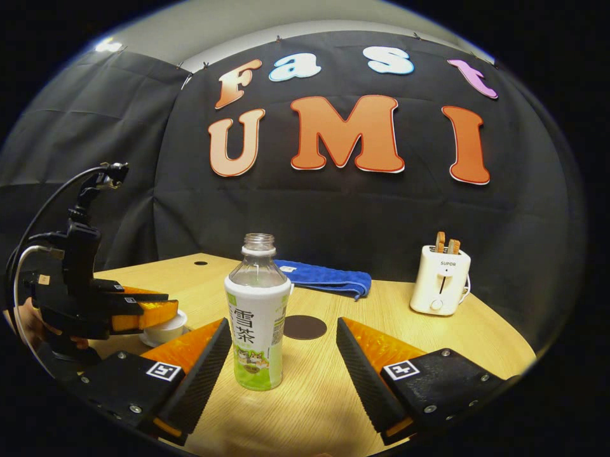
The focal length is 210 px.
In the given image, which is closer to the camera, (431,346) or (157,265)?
(431,346)

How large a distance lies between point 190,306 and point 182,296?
62 mm

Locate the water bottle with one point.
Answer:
(257, 317)

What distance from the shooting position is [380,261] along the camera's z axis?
552 millimetres

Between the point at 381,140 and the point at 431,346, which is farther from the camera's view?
the point at 381,140

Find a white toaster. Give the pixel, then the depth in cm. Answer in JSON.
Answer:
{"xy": [440, 279], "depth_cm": 32.9}

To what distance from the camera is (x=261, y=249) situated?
142 millimetres

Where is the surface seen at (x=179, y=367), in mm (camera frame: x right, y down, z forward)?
(-56, 74, 60)

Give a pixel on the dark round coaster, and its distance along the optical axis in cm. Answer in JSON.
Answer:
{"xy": [305, 327], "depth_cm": 32.4}

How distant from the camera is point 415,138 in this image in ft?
1.495

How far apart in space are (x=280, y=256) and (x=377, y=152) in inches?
18.35

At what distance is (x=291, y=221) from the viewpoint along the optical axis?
0.624m

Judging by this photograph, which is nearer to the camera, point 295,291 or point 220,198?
point 295,291

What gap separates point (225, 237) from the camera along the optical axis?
72.2 cm

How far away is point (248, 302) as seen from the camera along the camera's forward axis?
0.130 metres

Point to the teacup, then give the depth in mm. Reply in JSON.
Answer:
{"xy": [164, 329], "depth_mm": 175}

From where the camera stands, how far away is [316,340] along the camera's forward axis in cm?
28.4

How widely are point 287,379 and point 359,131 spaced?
64.3 centimetres

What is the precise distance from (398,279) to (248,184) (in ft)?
1.943

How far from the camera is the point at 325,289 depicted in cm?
48.7

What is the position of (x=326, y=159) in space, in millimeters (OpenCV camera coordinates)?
(67, -226, 560)
